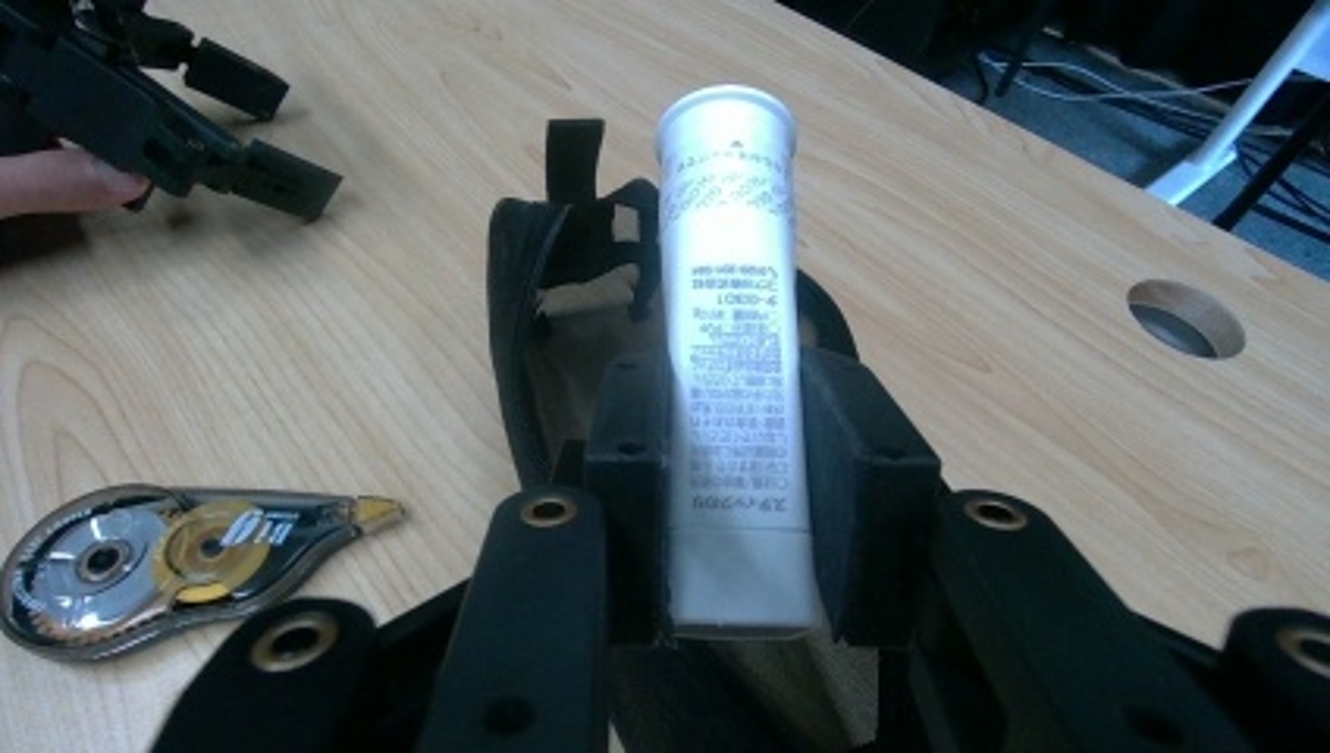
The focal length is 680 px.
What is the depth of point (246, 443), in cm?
23.2
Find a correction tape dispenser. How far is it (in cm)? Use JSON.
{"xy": [170, 556], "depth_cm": 19.1}
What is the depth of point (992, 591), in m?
0.061
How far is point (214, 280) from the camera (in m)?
0.278
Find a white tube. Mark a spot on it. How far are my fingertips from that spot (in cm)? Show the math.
Where the fingertips would meet: at (717, 428), depth ≈ 11.2 cm
White tube: at (729, 378), depth ≈ 10.3 cm
Forward = object depth - fingertip depth = 10.3 - 11.2 = -0.9 cm
Right of the fingertips ≈ 0.1 cm
Down from the fingertips ≈ -0.8 cm
Straight-line distance = √(forward² + right² + down²) = √((-0.9)² + 0.1² + (-0.8)²) = 1.2 cm
